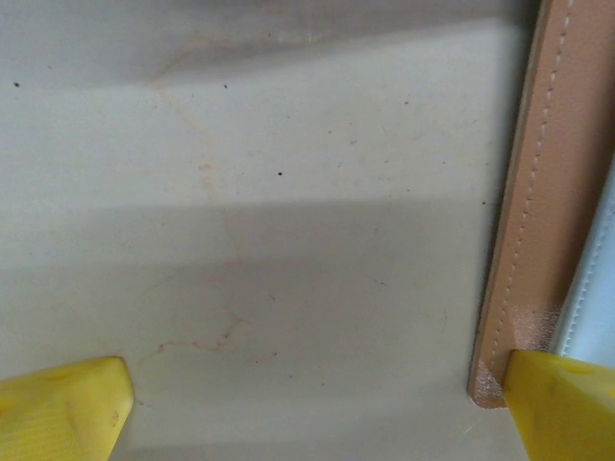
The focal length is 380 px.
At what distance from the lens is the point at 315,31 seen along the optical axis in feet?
0.22

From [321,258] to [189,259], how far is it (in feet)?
0.09

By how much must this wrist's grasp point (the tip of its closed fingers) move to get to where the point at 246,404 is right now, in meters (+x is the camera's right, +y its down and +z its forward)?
(-0.017, 0.009, 0.000)

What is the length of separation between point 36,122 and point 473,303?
0.10m

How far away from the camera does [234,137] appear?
0.07 metres

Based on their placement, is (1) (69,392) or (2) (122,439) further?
(2) (122,439)

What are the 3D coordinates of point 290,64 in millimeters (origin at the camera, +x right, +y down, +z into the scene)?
(-3, -30, 68)

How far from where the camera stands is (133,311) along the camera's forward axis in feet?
0.27

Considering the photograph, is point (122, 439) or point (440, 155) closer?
point (440, 155)

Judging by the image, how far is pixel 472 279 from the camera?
0.08 metres

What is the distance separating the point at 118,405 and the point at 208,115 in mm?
72

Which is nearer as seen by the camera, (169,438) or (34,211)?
(34,211)

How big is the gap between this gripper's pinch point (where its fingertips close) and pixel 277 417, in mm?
16

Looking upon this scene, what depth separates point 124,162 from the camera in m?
0.07

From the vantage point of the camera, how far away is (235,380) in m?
0.09

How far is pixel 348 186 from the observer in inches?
2.99

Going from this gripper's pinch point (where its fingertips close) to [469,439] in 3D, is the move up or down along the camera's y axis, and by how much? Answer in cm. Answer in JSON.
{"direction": "down", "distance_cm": 2.2}

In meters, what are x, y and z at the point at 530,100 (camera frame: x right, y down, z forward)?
(0.041, -0.024, 0.069)

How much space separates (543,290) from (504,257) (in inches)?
0.50

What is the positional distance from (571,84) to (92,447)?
120 mm

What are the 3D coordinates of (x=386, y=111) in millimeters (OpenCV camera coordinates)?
(15, -22, 71)

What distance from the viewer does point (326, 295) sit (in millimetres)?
84

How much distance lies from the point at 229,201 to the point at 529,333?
0.07 m

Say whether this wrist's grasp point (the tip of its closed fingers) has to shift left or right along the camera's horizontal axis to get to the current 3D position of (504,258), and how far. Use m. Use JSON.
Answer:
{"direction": "right", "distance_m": 0.041}

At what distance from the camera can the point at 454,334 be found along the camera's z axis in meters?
0.09
